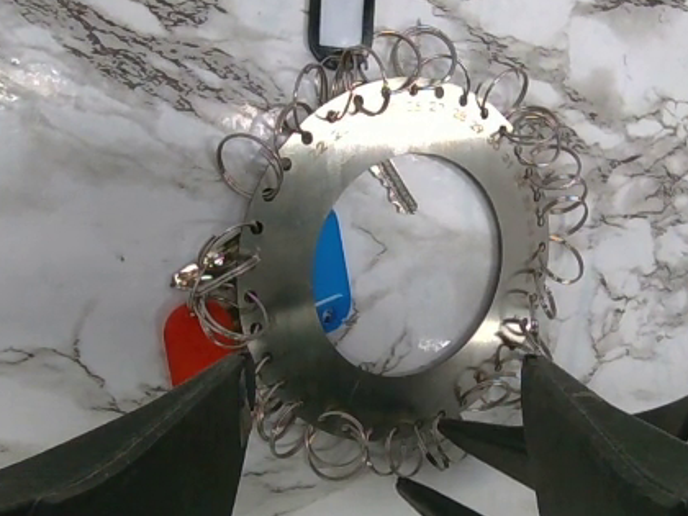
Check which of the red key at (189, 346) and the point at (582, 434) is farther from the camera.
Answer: I'd go with the red key at (189, 346).
